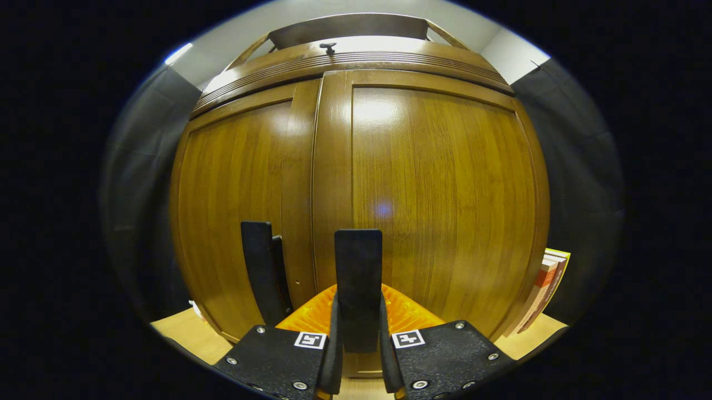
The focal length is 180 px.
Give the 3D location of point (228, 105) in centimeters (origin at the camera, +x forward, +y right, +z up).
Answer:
(17.3, -19.4, 16.9)

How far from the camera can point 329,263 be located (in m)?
0.154

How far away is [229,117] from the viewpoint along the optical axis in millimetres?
174

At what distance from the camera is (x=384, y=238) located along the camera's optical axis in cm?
15.3

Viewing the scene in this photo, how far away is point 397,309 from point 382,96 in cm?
21.4

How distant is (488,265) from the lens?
5.72 inches

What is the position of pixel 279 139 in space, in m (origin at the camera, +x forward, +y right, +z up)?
(0.167, -0.084, 0.080)

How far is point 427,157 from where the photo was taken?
5.96 inches

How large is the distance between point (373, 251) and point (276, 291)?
3.95 inches

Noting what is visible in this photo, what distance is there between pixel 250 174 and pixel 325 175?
0.298ft

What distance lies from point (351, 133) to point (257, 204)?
0.128 meters

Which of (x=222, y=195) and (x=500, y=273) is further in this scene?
(x=222, y=195)

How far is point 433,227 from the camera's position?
0.495 feet

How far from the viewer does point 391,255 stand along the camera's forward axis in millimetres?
153

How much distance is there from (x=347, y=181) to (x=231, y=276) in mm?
206

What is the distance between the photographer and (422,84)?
0.147 meters

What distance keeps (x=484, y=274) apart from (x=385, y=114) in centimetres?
22.1

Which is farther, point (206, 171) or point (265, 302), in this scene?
point (206, 171)

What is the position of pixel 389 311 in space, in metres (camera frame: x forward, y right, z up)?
(0.092, 0.020, -0.077)

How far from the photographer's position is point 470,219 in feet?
0.486
